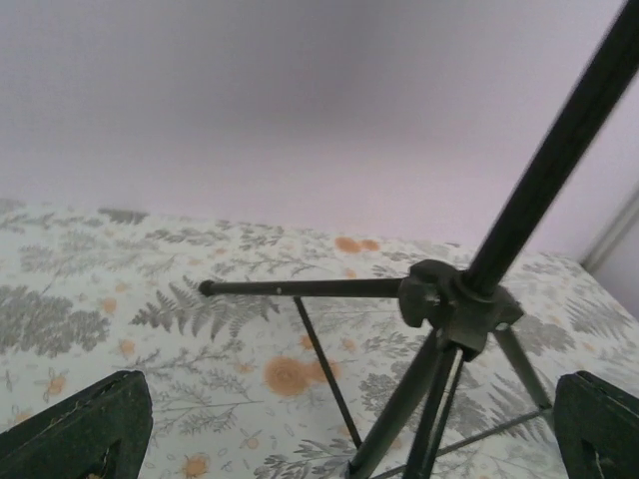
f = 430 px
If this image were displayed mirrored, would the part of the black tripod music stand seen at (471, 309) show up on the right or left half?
Left
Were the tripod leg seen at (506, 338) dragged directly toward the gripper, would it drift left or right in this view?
Left
